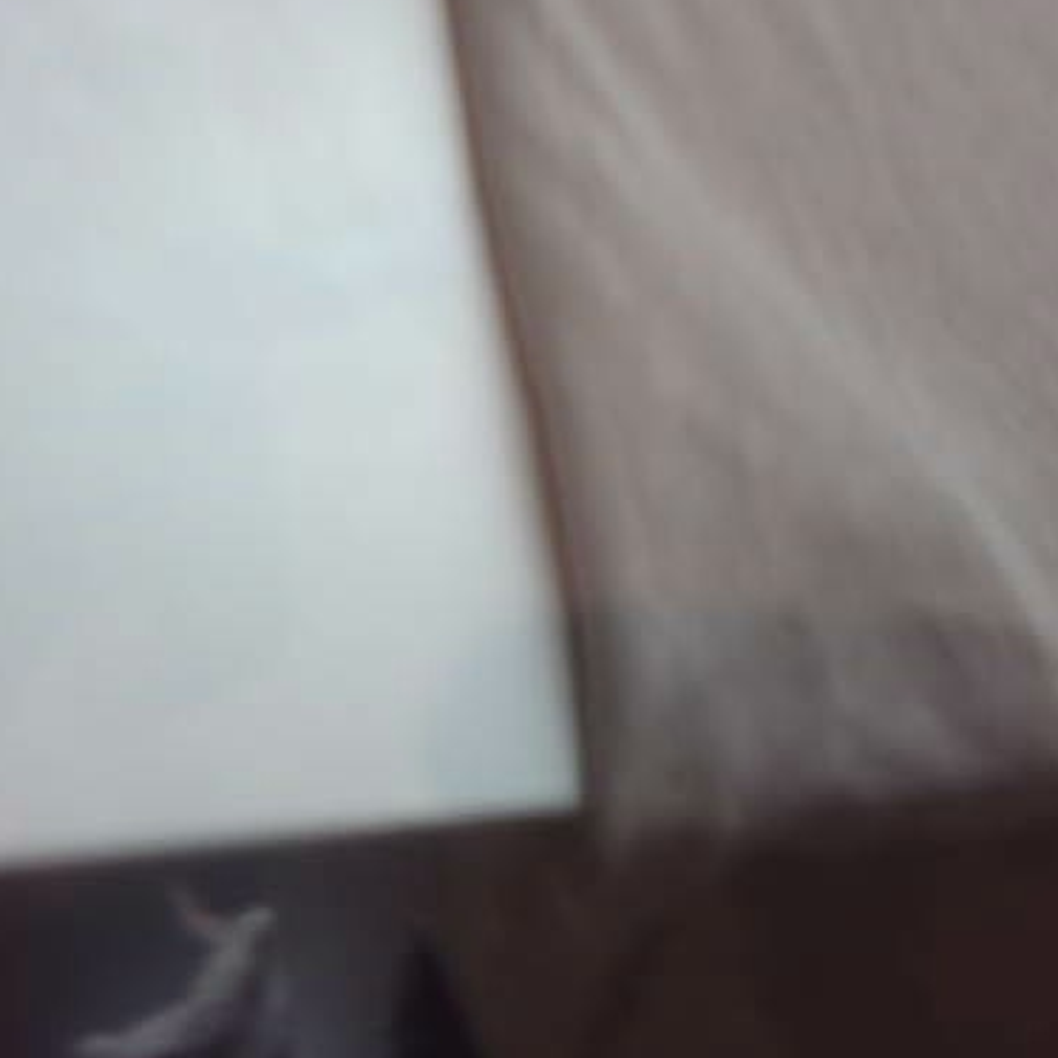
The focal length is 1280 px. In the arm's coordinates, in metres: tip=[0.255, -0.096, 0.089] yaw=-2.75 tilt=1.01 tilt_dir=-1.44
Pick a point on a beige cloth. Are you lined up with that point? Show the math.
Beige cloth: pixel (906, 106)
Where the gripper would land if it went straight down: (158, 1008)
Gap right in the picture ≈ 0.127 m
Gap up in the picture ≈ 0.173 m
Picture right, in the arm's axes = (cos(yaw), sin(yaw)) = (cos(-2.75), sin(-2.75)) = (-0.924, -0.382)
Picture up, in the arm's axes = (-sin(yaw), cos(yaw)) = (0.382, -0.924)
Move = gap right * picture right + gap up * picture up = 0.127 * (-0.924, -0.382) + 0.173 * (0.382, -0.924) = (-0.051, -0.208) m
New position = tip + move = (0.255, -0.096) + (-0.051, -0.208) = (0.204, -0.304) m
Distance to move = sqrt((-0.051)^2 + (-0.208)^2) = 0.214 m
Lined up (within 0.02 m)? 0.214 >= 0.02, so no
